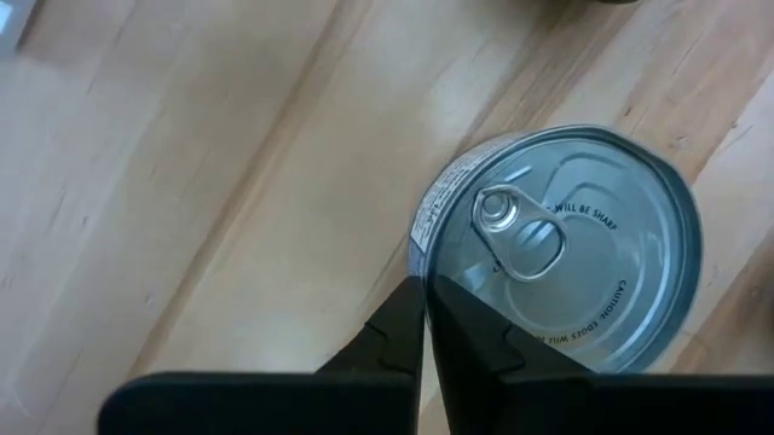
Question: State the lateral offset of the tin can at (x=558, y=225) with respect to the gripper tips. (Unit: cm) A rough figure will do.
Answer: 4 centimetres to the right.

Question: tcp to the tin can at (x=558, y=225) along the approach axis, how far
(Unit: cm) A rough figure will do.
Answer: About 1 centimetre.

